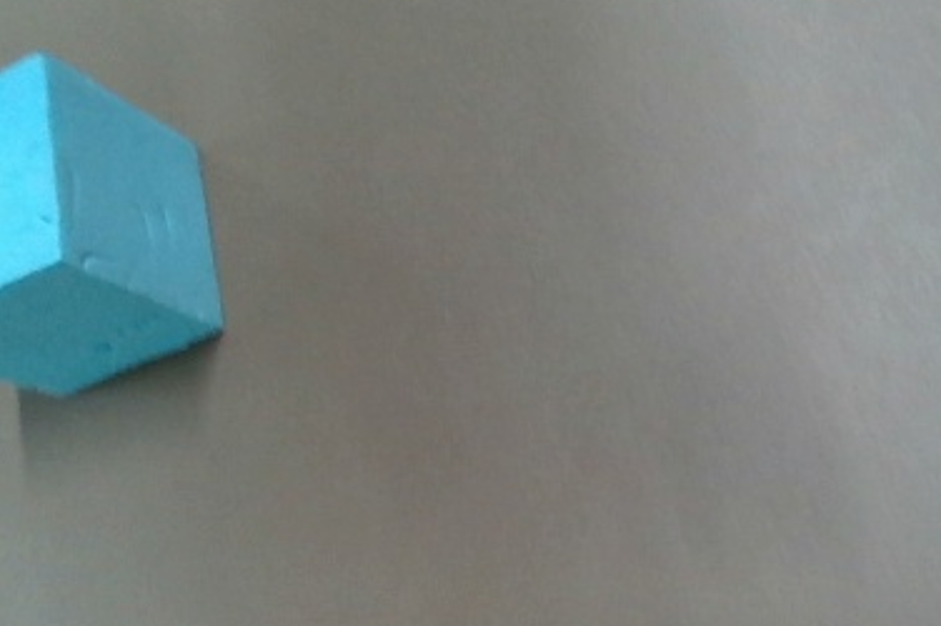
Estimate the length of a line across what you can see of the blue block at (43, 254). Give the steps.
Actual span ~ 9.3 cm
Endpoints: (39, 56), (46, 391)
Apparent span = sqrt((46 - 39)**2 + (391 - 56)**2) = 335 px
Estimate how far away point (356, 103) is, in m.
0.28
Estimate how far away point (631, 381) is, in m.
0.23
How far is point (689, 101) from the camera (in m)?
0.24
